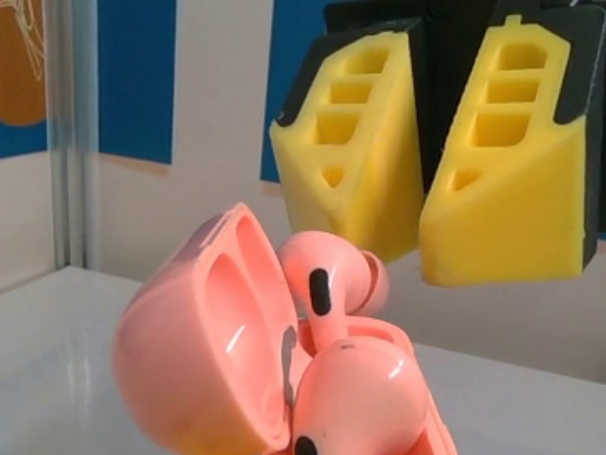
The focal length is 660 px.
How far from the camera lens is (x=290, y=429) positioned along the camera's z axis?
0.071 meters

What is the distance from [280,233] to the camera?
0.751 metres

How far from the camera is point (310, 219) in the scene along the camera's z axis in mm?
137

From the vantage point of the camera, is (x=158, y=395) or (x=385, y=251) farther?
(x=385, y=251)

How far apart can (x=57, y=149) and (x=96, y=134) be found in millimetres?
47

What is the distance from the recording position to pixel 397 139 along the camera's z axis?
0.151 metres

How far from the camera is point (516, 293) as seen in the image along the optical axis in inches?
26.60

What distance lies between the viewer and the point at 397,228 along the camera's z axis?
15.3cm

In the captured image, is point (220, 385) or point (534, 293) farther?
point (534, 293)

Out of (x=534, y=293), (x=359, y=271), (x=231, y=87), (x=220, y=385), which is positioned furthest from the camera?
(x=231, y=87)

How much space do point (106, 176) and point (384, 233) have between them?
716 mm

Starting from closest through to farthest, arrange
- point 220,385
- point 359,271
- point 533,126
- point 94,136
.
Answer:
point 220,385 → point 359,271 → point 533,126 → point 94,136

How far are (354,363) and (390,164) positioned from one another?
84 millimetres

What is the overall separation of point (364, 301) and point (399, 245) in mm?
56

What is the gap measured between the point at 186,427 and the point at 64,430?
1.475 ft

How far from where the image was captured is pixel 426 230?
0.117 meters

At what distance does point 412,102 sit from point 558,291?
1.846ft

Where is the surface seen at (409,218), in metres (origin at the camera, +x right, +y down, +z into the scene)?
(0.026, -0.002, 0.161)

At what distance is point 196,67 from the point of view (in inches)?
29.37

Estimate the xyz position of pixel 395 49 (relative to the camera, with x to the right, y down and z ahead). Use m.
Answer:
(0.022, -0.042, 0.157)

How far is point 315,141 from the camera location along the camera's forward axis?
148mm

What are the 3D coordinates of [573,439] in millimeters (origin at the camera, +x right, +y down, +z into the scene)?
(218, 171, 505)

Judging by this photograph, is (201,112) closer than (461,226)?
No
